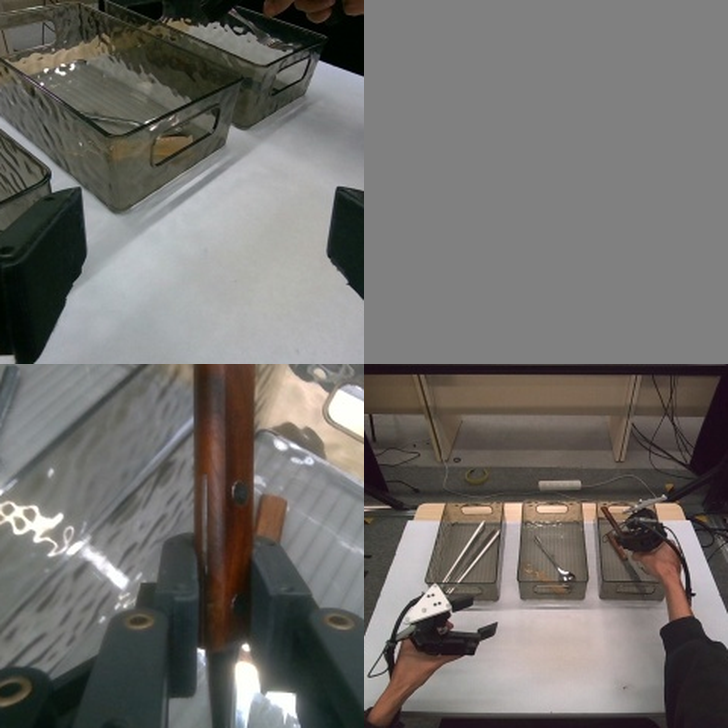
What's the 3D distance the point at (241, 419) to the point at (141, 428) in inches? roughly 5.0 in
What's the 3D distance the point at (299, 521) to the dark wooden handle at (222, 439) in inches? roughly 6.2 in
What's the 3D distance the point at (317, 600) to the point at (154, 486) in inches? roughly 4.5 in
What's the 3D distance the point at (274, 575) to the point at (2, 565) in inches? roughly 4.7 in
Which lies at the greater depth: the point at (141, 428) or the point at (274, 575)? It would be the point at (141, 428).
